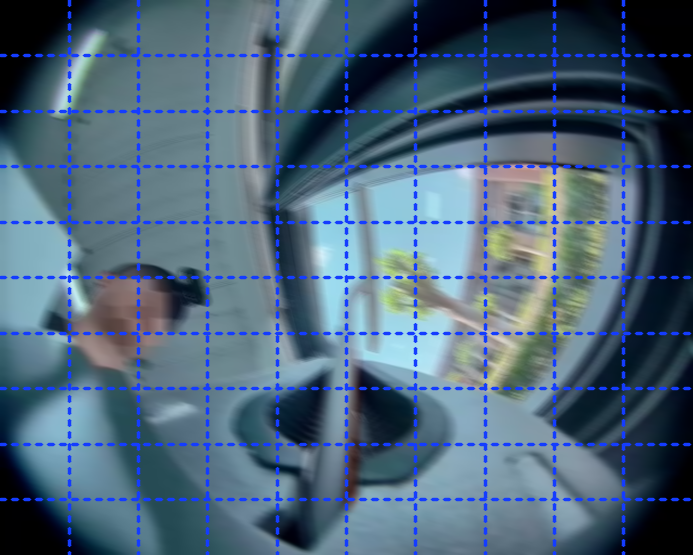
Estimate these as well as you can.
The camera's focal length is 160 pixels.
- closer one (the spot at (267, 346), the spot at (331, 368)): spot at (331, 368)
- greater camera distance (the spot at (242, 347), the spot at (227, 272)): spot at (242, 347)
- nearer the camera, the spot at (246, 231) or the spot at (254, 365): spot at (246, 231)
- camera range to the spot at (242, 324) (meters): 1.51
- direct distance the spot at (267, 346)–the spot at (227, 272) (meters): 0.82
